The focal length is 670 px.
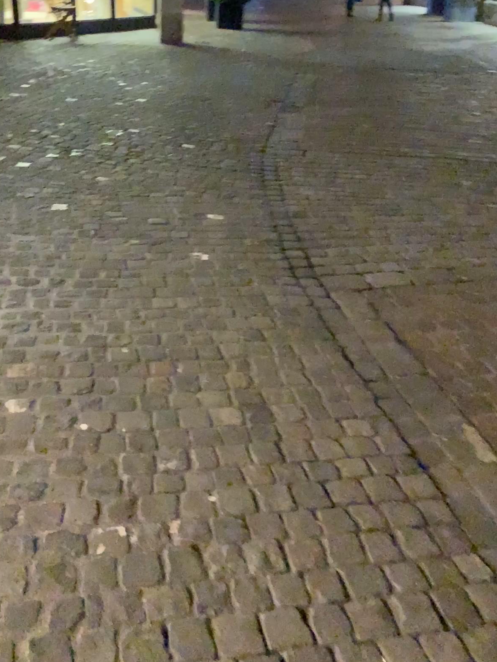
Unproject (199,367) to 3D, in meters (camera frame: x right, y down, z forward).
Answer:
(-0.18, 0.13, 2.38)

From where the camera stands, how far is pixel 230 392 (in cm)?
226

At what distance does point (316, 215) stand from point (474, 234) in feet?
2.90

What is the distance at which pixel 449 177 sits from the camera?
15.6 ft

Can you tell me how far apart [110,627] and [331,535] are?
61 centimetres

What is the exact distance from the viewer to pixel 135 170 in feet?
14.3

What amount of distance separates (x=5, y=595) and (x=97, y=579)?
0.66ft

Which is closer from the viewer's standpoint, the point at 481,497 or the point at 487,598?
the point at 487,598

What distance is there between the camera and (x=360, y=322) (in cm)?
278

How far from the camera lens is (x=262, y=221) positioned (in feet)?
12.4

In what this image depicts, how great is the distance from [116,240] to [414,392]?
1.70 metres

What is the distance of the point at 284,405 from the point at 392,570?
0.71 m

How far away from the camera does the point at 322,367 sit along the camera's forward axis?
8.08ft

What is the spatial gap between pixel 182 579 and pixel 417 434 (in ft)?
3.11

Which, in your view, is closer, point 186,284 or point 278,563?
point 278,563

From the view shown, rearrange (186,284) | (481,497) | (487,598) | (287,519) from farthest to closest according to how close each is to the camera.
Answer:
(186,284), (481,497), (287,519), (487,598)

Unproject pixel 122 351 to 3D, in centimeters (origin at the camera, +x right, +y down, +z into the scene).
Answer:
(-45, 7, 241)

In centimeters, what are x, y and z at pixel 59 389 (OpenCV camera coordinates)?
(-61, 19, 216)

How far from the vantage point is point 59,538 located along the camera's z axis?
1.63 m

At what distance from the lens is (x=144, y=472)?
6.14 feet

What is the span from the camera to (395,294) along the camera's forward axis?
3033mm

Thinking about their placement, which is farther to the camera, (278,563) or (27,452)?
(27,452)

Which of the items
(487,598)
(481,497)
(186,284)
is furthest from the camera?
(186,284)
